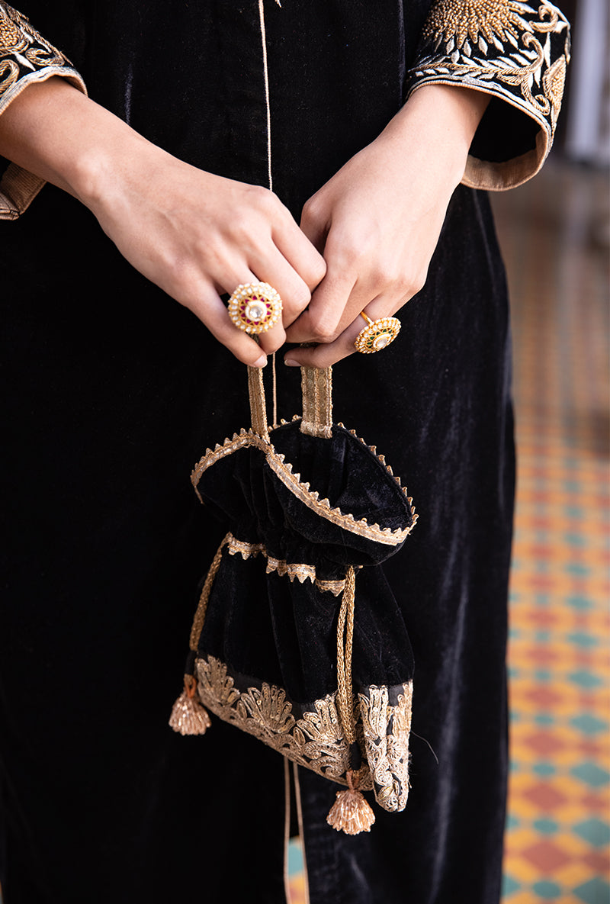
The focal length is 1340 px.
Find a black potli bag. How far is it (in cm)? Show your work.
Pixel: (303, 603)
Opposite edges: (260, 371), (336, 827)
Size in pixels = √((336 - 260)² + (827 - 371)²) = 462 px
Physical size ≈ 22.9 cm
Depth = focal length · physical size / size in pixels = 1340 · 22.9 / 462 = 66.4 cm
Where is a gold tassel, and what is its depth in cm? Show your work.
Pixel: (189, 712)
Opposite edges: (187, 675), (191, 734)
Size in pixels = √((191 - 187)² + (734 - 675)²) = 59 px
Physical size ≈ 3.2 cm
Depth = focal length · physical size / size in pixels = 1340 · 3.2 / 59 = 72.7 cm
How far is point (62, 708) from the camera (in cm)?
76.3
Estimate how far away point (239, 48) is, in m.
0.653
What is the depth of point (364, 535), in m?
0.631
